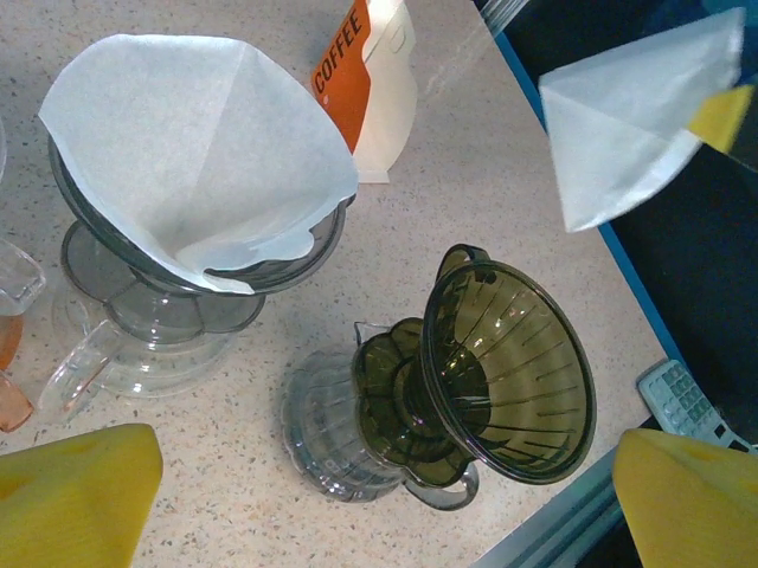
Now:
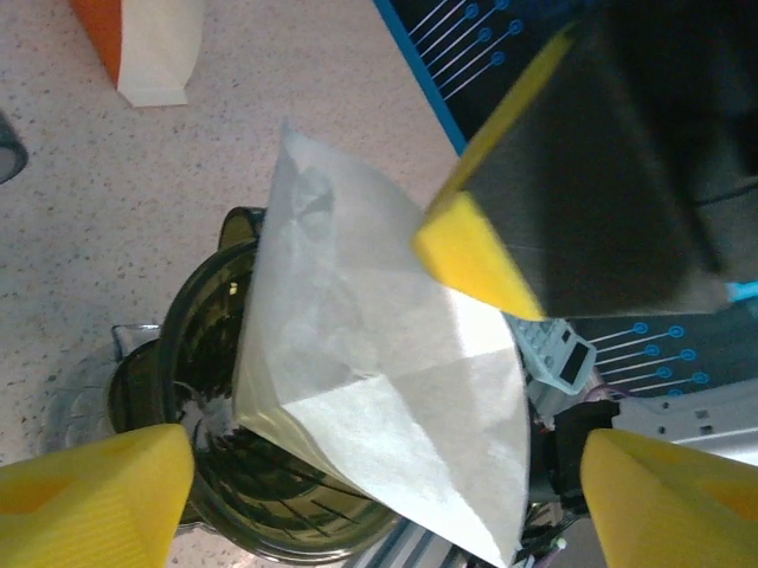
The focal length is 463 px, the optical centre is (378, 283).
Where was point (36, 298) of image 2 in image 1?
[285, 307]
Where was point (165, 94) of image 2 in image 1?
[374, 175]
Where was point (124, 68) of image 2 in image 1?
[354, 155]
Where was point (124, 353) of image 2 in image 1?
[362, 340]
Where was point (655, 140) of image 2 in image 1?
out of view
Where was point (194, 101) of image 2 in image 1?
[393, 181]
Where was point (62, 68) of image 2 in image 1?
hidden
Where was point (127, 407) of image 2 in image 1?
[364, 374]
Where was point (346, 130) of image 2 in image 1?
[505, 211]
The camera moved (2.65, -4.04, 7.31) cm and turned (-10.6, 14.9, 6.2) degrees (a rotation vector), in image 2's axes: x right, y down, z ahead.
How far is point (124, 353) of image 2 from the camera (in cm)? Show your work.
Match in image 1: (362, 340)
Lens distortion: small
Without the rotation = (362, 340) rotated by (10.6, -14.9, -6.2) degrees = (240, 262)
Shift in x = 240 - 124 = 116 px
Pixels from centre = 240 - 378 = -138 px
Depth = (focal length × move right - pixels from centre × move ahead) / shift = (463 × 2.65 - (-138) × 7.31) / 116 = (1226.95 - (-1008.78)) / 116 = 2235.73 / 116 = 19.3 cm
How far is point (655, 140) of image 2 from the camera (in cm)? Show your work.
Match in image 1: out of view, so can't triangulate
Estimated depth ≈ 7.4 cm
